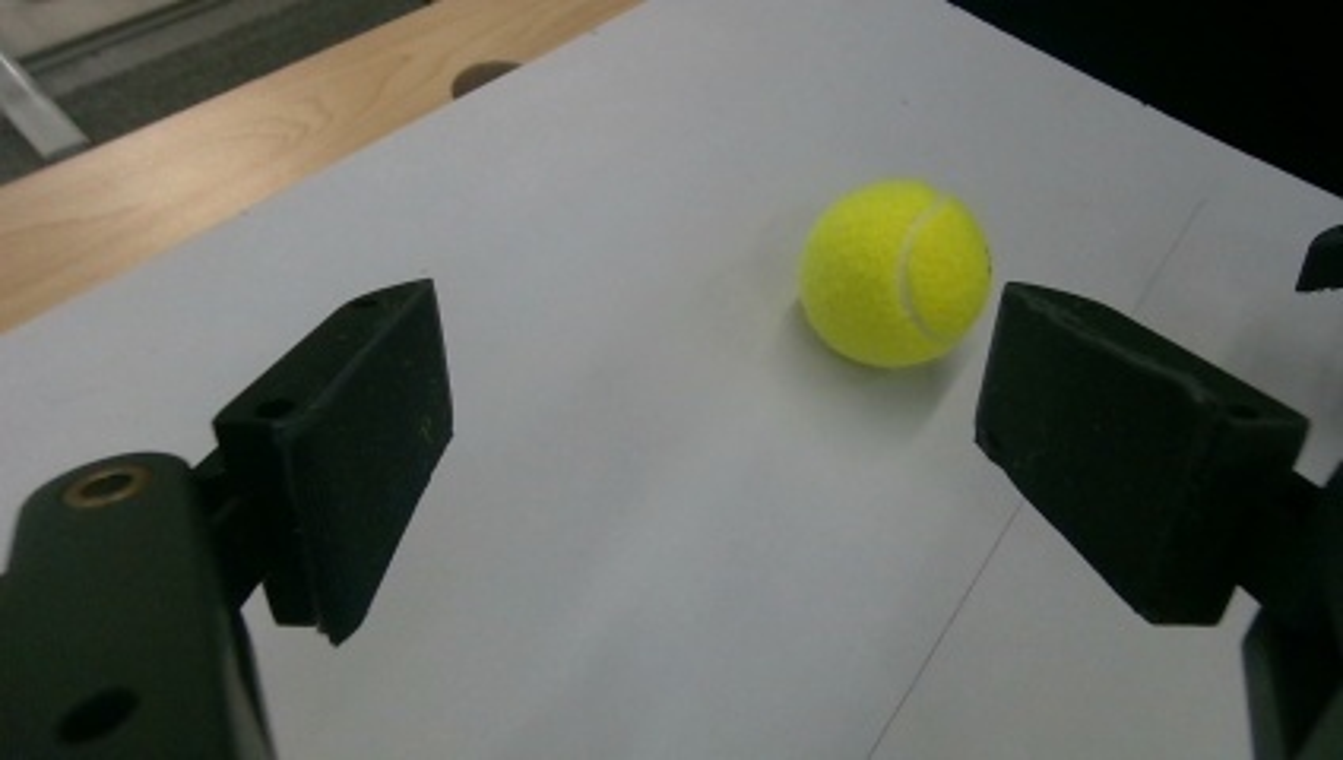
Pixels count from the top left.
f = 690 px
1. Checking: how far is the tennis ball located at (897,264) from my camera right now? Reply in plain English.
The tennis ball located at (897,264) is at a depth of 222 millimeters.
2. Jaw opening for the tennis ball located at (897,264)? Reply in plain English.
From the image, the width of the tennis ball located at (897,264) is estimated at 63 millimeters.
